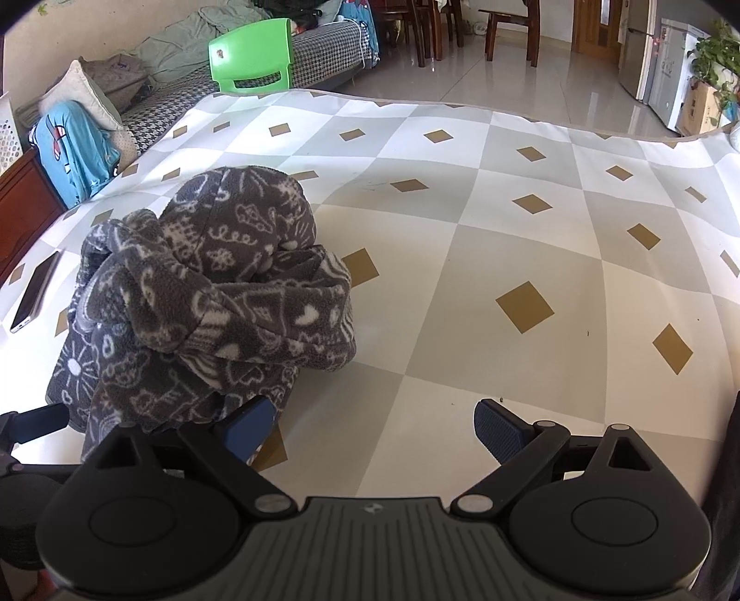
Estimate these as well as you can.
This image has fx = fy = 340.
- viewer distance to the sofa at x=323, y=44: 1.167 metres
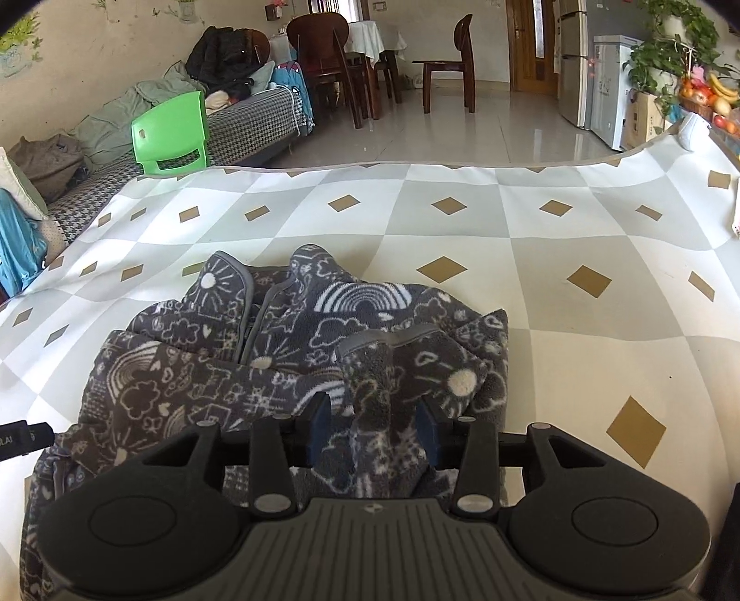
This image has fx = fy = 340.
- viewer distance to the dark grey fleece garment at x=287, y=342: 0.277 metres
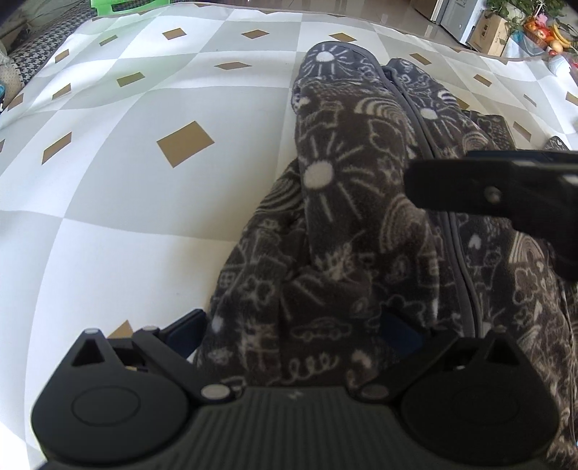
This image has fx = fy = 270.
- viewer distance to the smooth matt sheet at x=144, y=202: 0.168 metres
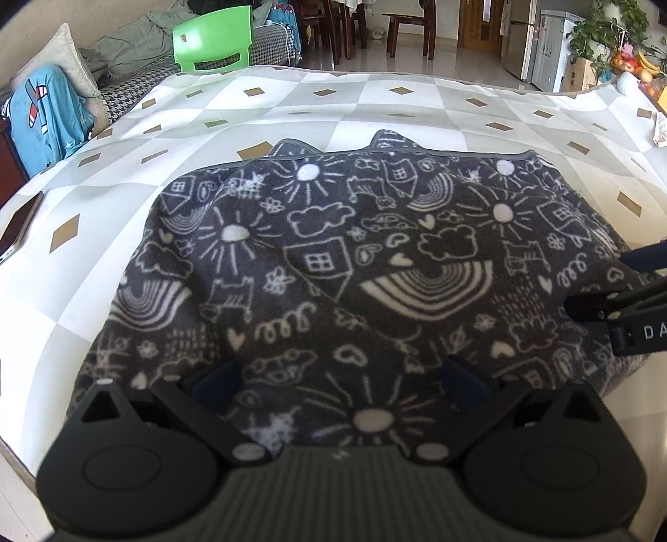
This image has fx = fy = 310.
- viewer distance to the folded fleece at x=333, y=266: 0.193 metres
